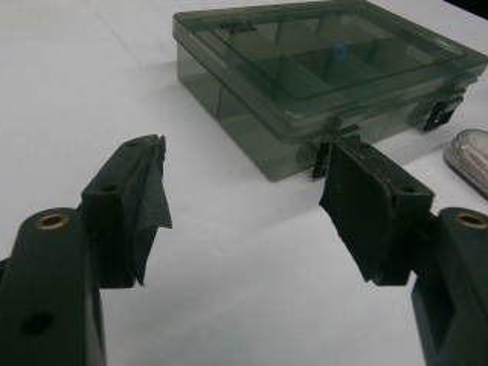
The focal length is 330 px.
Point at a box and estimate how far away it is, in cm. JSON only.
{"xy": [304, 72], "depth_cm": 19.9}
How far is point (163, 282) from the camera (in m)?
0.14
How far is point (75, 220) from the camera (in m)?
0.07
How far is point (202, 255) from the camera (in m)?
0.16
